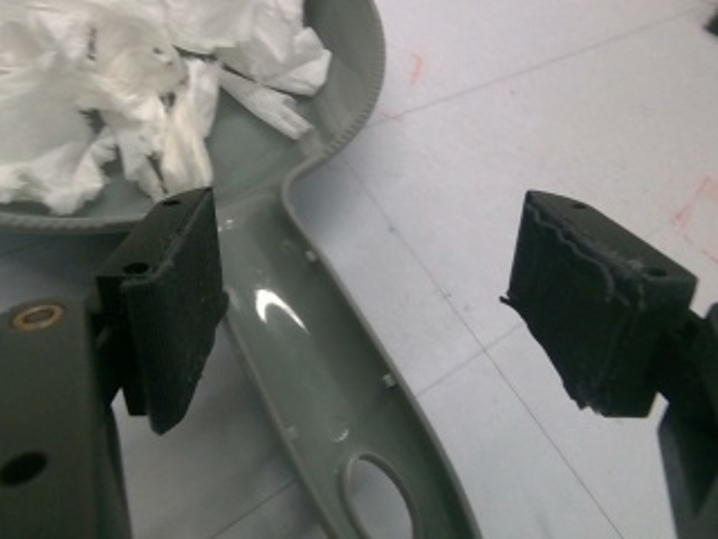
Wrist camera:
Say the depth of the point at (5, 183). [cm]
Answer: 12.2 cm
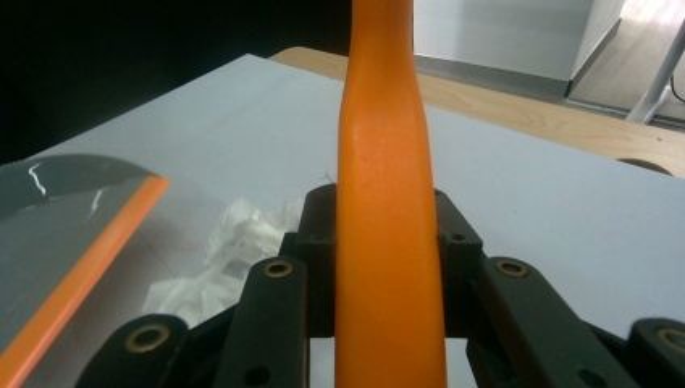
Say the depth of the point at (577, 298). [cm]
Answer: 20.9 cm
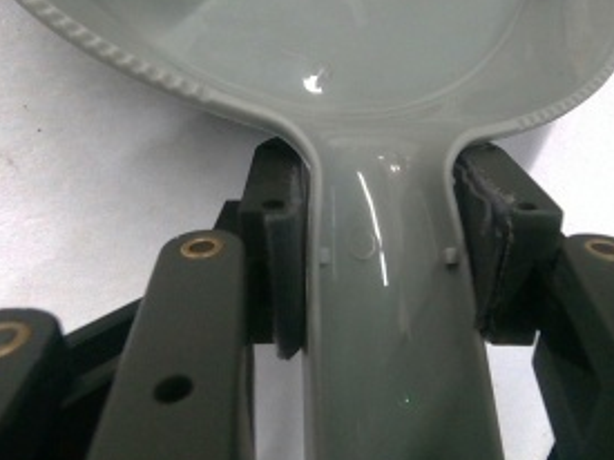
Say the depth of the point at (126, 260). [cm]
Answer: 11.6 cm
